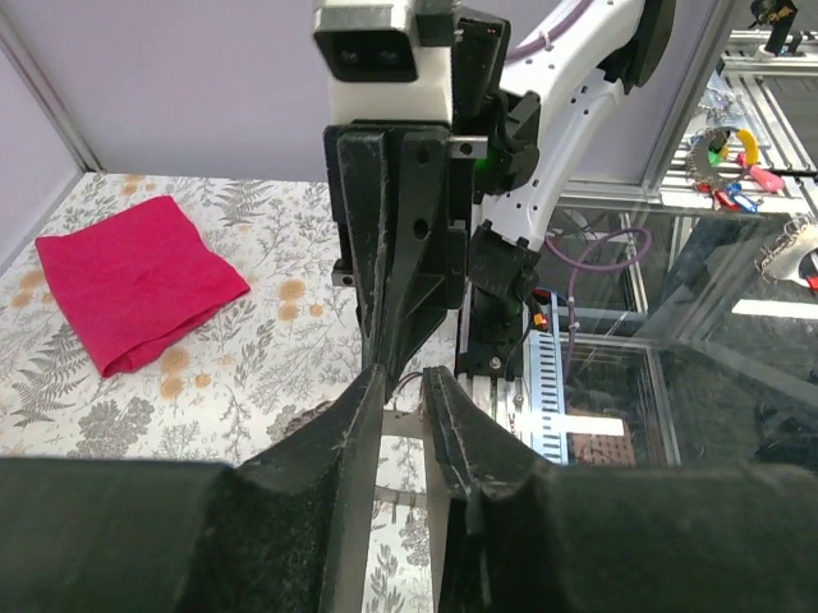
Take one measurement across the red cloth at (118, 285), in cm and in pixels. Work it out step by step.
Physical size ≈ 21.3 cm
Edge pixels: (67, 317), (198, 235)
Size in pixels = √((198 − 67)² + (317 − 235)²) = 155 px
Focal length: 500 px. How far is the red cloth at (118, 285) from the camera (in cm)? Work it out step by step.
Depth = focal length × physical size ÷ size in pixels = 500 × 21.3 ÷ 155 = 68.7 cm
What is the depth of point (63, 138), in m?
0.882
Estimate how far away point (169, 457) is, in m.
0.569
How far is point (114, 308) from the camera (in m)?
0.682
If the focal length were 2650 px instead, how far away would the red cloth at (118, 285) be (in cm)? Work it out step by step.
Depth = focal length × physical size ÷ size in pixels = 2650 × 21.3 ÷ 155 = 364.2 cm
